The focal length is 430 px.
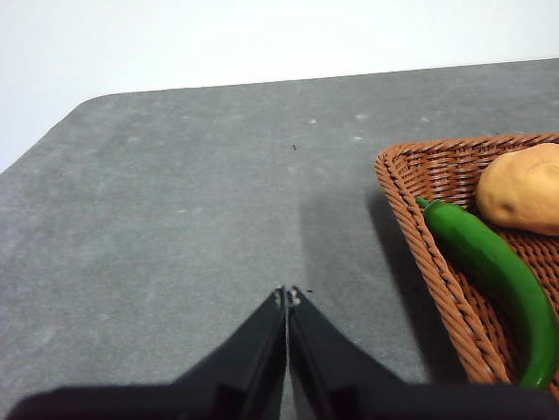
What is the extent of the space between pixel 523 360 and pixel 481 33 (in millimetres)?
661

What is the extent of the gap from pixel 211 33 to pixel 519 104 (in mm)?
466

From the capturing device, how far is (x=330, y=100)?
0.643m

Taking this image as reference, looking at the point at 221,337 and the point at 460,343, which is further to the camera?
the point at 221,337

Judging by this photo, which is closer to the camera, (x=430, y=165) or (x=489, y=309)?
(x=489, y=309)

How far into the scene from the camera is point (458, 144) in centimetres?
34.2

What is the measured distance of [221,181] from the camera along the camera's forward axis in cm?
45.1

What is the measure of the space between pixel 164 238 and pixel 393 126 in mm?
322

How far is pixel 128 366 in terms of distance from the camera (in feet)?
0.851

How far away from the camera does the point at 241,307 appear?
11.52 inches

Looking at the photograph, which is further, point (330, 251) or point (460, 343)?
point (330, 251)

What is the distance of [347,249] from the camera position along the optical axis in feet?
1.109

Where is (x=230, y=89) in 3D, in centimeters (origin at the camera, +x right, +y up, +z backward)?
(-8.2, 20.3, -72.9)

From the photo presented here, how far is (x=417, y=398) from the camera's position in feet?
0.177

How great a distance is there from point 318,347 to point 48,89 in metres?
0.787

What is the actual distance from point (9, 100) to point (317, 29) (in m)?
0.524

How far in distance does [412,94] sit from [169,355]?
0.523 metres

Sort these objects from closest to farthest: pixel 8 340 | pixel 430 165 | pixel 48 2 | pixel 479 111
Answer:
1. pixel 8 340
2. pixel 430 165
3. pixel 479 111
4. pixel 48 2

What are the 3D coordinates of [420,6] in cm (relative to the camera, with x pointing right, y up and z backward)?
(22.4, 32.4, -68.9)

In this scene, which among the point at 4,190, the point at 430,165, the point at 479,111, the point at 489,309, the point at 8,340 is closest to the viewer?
the point at 489,309

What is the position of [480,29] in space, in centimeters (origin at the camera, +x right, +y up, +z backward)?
(33.1, 29.8, -71.2)

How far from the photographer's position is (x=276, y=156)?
49.1 centimetres

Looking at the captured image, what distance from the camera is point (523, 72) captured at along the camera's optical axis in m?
0.681
